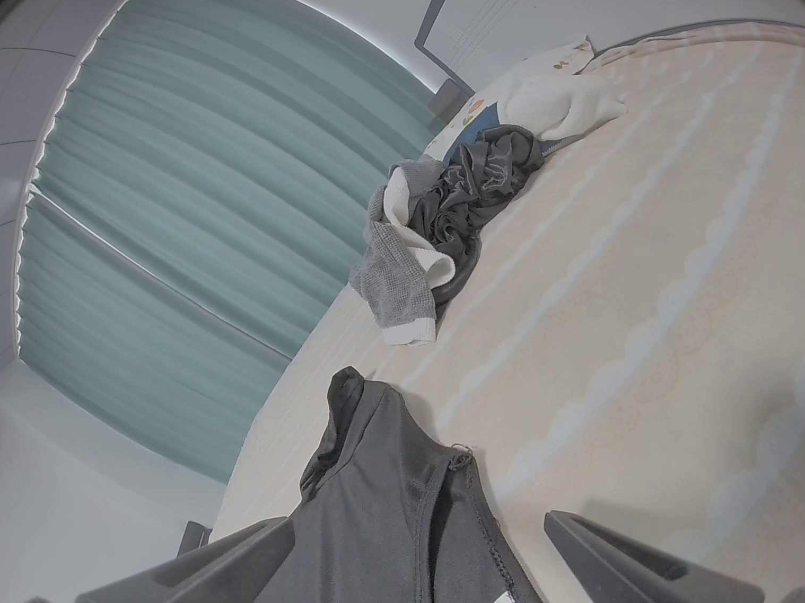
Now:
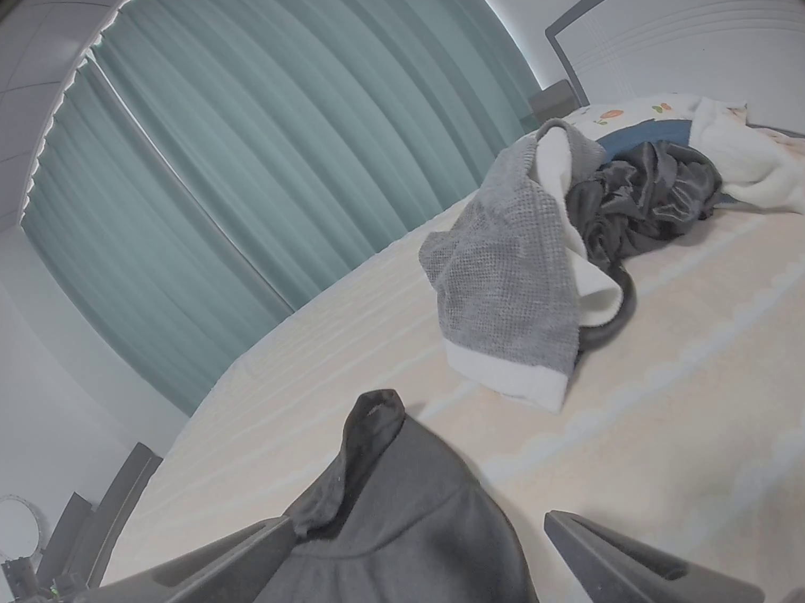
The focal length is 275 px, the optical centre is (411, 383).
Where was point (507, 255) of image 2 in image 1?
[382, 265]
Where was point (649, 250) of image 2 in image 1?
[496, 214]
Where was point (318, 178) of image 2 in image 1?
[277, 240]
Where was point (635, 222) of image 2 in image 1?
[474, 202]
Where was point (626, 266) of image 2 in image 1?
[479, 233]
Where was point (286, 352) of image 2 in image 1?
[294, 389]
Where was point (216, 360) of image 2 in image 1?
[238, 426]
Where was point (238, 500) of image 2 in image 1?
[281, 491]
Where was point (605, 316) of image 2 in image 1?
[450, 275]
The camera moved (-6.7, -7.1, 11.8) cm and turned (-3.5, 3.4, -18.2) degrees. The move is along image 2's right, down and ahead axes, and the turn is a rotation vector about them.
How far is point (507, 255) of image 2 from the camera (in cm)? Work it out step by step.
In image 1: (382, 265)
Lens distortion: too large to triangulate
Estimated depth ≈ 16.6 cm
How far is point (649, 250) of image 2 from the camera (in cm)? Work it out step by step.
In image 1: (496, 214)
Lens distortion: too large to triangulate
Estimated depth ≈ 19.3 cm
